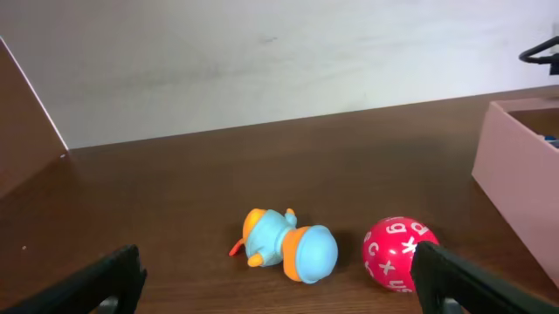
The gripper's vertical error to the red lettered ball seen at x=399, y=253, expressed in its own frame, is 9.7 cm down.
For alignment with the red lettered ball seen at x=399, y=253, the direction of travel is right.
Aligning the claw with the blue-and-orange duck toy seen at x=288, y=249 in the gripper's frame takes 0.8 cm to the right and 12.1 cm down.
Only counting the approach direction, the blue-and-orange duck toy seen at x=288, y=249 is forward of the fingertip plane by 13.0 cm.
